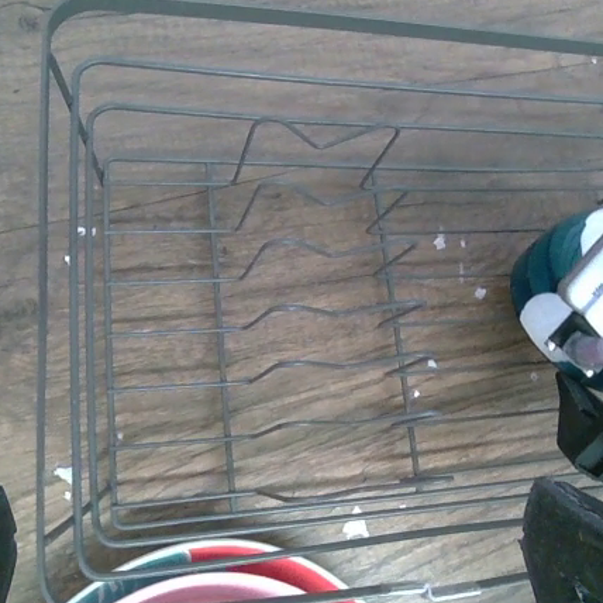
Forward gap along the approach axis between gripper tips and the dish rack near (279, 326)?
Approximately 23.4 cm.
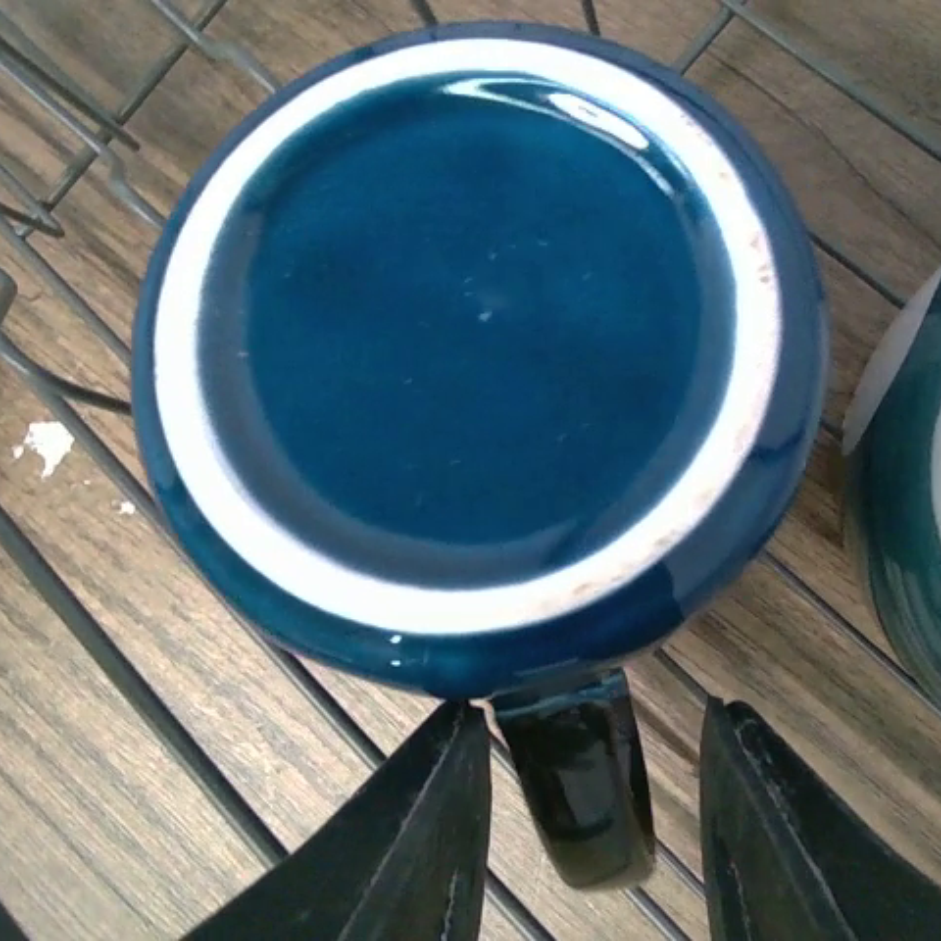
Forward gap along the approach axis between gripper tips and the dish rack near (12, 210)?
Approximately 15.4 cm.
